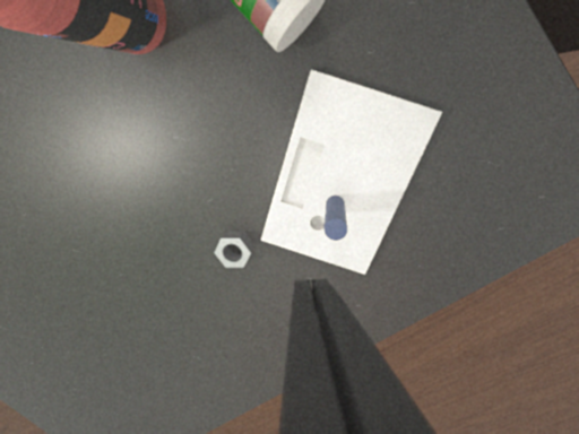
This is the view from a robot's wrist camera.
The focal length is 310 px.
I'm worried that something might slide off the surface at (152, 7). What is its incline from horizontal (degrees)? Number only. 90
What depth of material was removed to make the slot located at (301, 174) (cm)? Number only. 0.8
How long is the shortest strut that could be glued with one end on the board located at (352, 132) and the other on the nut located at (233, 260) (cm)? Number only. 1.8
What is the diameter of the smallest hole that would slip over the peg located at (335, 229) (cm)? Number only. 2.1
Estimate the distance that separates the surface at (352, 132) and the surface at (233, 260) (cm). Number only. 19.9
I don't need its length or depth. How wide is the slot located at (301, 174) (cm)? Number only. 2.6
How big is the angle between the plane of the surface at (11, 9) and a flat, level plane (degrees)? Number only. 59
